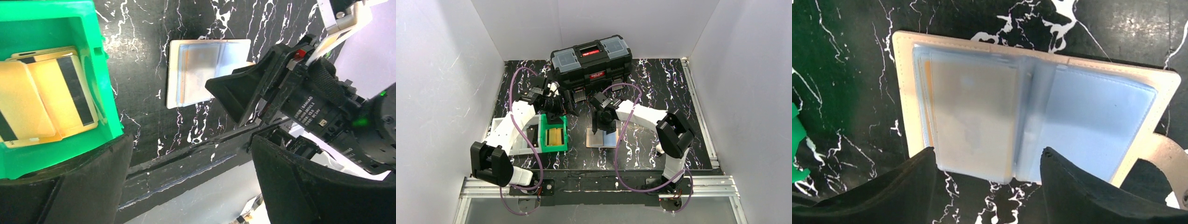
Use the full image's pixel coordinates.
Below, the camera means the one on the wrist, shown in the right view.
Query: Is distance camera to the greyish-tan card seen at (972, 112) smaller than 9.2 in? Return a boolean.
Result: true
Query: Please report the distance between the lens and the snap strap seen at (1173, 165). Answer in inches. Round it.
Result: 6 in
Query: the depth at the light blue card seen at (1101, 122), in inches? Round it.
Result: 6 in
Query: The surface at (922, 14) and the surface at (1144, 7): which one is nearer to the camera?
Result: the surface at (1144, 7)
Query: How far back from the lens is the surface at (886, 84), in inches? Round it.
Result: 7 in
